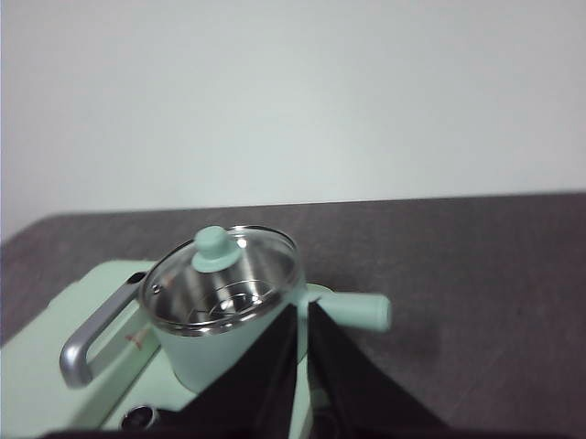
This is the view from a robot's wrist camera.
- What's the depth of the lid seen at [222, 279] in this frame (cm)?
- 45.9cm, roughly.
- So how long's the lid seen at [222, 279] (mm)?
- Roughly 152mm at its longest.
